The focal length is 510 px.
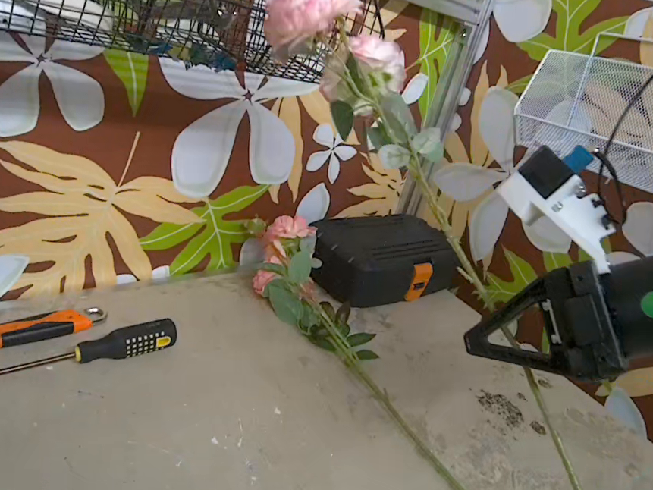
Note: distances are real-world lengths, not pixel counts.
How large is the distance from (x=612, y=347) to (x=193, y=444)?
33.0cm

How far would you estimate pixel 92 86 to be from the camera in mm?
513

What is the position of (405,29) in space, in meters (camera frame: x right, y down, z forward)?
(0.115, -0.295, 0.742)

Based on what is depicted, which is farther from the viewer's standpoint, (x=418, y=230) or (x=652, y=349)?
(x=418, y=230)

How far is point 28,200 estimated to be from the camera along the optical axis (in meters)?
0.523

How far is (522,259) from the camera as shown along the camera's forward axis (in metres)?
0.800

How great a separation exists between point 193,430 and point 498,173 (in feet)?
1.978

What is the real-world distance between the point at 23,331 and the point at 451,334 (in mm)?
517

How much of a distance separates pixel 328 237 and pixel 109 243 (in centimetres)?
28.0

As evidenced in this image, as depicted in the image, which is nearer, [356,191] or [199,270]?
[199,270]

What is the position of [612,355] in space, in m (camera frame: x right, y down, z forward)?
(0.167, 0.060, 0.297)

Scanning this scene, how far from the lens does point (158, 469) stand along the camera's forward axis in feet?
1.334

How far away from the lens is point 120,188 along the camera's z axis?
582 millimetres

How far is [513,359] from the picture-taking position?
1.195 feet

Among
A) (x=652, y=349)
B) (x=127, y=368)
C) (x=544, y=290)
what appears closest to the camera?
(x=652, y=349)

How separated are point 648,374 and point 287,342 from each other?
0.492 m

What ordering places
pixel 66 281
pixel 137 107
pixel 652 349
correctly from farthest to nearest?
pixel 66 281 → pixel 137 107 → pixel 652 349

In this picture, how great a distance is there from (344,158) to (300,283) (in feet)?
0.828

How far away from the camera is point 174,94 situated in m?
0.571

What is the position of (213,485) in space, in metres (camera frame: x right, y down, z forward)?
(-0.090, 0.180, 0.408)

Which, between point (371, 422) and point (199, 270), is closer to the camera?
point (371, 422)

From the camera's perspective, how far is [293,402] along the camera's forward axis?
0.513 meters

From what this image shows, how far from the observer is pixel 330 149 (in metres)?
0.766
